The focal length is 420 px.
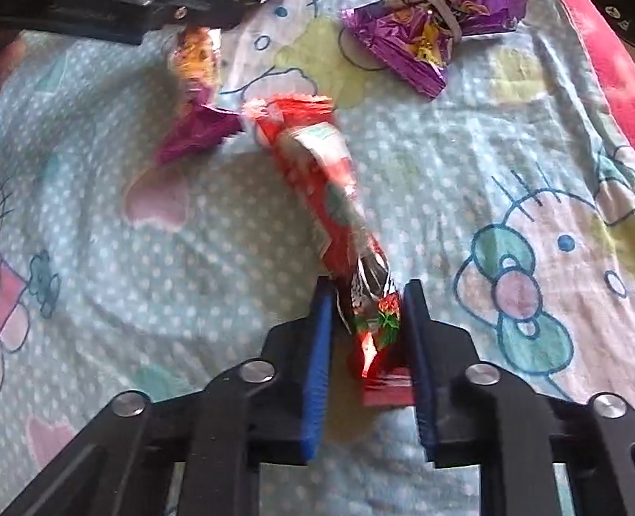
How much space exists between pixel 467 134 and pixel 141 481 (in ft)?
0.492

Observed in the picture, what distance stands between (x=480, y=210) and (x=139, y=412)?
119 millimetres

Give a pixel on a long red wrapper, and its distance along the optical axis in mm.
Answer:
[324,191], 127 mm

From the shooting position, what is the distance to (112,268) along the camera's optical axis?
0.146m

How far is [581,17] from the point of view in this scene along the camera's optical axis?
0.168m

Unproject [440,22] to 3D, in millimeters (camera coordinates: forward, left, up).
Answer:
(153, -51, 99)

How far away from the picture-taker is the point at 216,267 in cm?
14.0

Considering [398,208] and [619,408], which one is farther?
[398,208]

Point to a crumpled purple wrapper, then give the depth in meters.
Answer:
(434, 27), 0.153 meters

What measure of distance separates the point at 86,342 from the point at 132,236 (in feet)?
0.146

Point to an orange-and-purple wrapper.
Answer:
[197,95]

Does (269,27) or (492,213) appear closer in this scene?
(492,213)

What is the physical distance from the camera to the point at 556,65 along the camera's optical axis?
0.497 ft

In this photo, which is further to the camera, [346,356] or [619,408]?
[346,356]

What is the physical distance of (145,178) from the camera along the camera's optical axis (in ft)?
0.525

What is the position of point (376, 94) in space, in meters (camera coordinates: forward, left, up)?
(0.162, -0.024, 0.067)

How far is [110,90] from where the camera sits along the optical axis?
0.186m

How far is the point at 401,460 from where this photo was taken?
0.110 m

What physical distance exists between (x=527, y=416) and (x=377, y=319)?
2.05 inches

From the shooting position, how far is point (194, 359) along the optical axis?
0.129 metres
